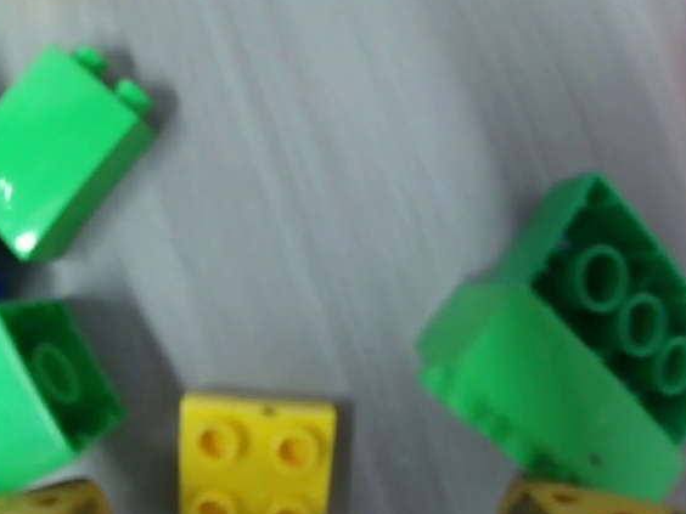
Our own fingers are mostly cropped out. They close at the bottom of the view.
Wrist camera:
how far should the hand go to the side and up or down to be in front of the green lego at pixel (60, 137)
Report lengths in millimetres. -> left 54mm and up 64mm
Report the horizontal and vertical correction that brings the gripper in line with the green brick at pixel (9, 397). Report lengths in millimetres. -> left 57mm and up 28mm
I'd like the distance from the camera to the green lego at pixel (60, 137). Report lengths in millimetres. -> 93mm
